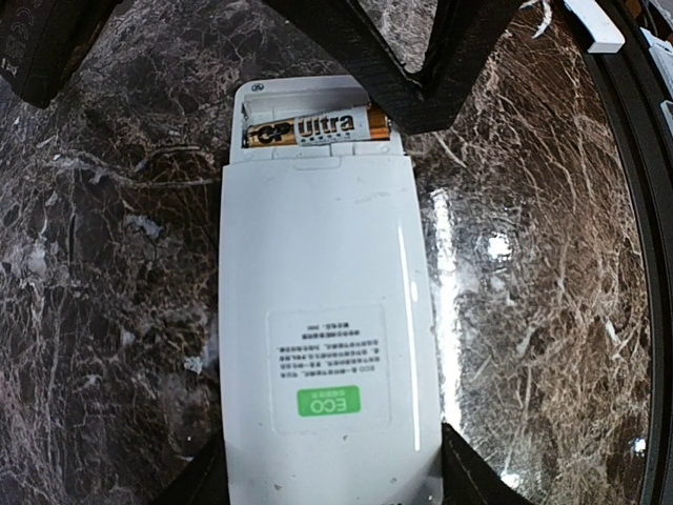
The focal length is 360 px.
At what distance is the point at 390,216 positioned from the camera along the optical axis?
0.094 metres

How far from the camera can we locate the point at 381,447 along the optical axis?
3.06 inches

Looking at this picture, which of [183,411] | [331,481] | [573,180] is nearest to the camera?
[331,481]

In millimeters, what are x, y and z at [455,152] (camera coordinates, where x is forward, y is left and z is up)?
(120, -46, 36)

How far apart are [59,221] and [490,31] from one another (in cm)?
15.0

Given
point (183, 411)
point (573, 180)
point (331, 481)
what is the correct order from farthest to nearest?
point (573, 180) > point (183, 411) > point (331, 481)

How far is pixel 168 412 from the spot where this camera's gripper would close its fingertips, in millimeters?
52

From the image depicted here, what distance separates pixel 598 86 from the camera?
13.3 centimetres

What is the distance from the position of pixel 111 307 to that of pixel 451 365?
111 mm

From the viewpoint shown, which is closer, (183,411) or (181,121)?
(183,411)

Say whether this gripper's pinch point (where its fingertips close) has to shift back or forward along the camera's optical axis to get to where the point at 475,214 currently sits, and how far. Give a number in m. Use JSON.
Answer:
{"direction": "forward", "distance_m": 0.022}

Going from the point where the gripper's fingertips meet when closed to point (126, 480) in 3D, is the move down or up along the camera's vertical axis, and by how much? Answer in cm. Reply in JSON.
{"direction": "down", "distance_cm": 2.1}

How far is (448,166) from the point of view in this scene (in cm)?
11.8

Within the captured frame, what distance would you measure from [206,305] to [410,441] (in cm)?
7.0

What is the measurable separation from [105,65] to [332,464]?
0.177m

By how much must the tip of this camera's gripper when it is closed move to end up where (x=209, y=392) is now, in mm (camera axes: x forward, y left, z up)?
(7, 38, 12)

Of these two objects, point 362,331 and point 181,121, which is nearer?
point 362,331

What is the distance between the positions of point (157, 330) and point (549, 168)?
15.2 centimetres

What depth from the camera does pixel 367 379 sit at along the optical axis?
82mm

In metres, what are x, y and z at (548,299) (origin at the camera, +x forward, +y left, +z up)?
(0.109, -0.077, -0.016)

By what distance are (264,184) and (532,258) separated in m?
0.092

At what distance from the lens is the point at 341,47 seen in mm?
70

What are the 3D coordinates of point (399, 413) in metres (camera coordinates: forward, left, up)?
(0.080, -0.017, -0.039)

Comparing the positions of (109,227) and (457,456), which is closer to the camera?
(457,456)

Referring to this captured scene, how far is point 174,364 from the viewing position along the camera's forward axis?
101mm

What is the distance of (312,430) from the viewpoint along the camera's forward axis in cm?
7.9

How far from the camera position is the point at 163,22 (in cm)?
13.2
